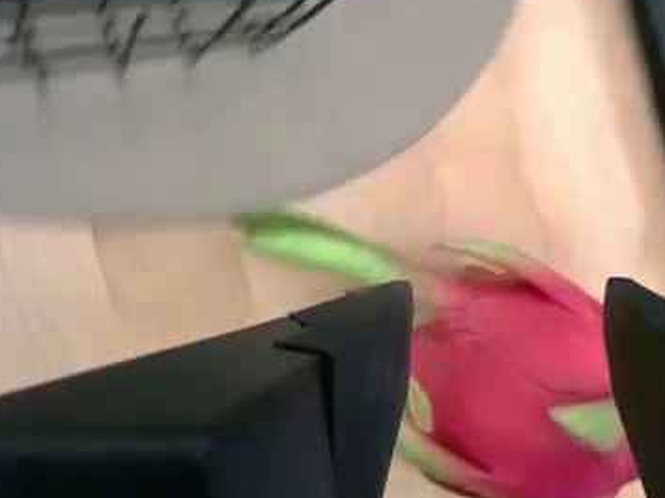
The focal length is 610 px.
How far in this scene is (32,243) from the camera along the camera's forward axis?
223 mm

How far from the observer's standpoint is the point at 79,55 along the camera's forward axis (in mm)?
228

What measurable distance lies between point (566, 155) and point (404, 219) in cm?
10.4

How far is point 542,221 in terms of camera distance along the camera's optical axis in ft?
0.97

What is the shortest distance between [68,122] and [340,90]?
4.10 inches

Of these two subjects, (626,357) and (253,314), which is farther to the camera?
(253,314)

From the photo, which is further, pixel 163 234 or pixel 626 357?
pixel 163 234

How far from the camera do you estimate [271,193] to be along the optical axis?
0.25 metres

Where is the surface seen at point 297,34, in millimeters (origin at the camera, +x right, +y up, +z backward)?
(-14, 91, -256)

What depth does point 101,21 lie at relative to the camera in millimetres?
231

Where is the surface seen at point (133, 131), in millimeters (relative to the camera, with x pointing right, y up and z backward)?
(-72, 44, -234)

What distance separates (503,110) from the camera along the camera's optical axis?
28.9 centimetres

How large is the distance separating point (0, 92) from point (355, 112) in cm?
12.8

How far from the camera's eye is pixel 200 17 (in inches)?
9.49

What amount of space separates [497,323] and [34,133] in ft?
0.57

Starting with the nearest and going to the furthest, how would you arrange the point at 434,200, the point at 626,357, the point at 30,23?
the point at 626,357 < the point at 30,23 < the point at 434,200

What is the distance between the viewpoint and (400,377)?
0.10 metres

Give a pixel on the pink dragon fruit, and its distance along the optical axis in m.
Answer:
[520, 388], 0.205 m
